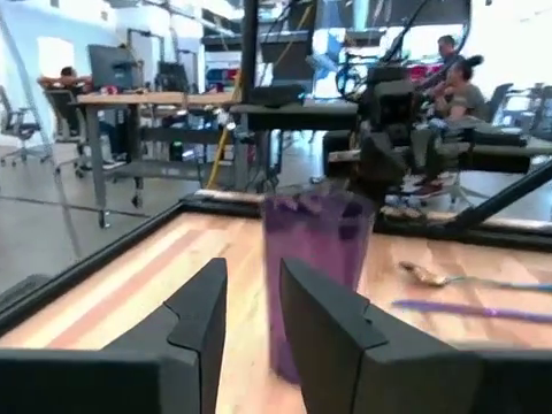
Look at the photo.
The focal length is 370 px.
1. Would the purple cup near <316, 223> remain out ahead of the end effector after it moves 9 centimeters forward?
yes
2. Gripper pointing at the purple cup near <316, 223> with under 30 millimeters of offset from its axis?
no
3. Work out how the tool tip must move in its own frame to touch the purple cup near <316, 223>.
right 5.7 centimeters, down 4.4 centimeters, forward 15.2 centimeters
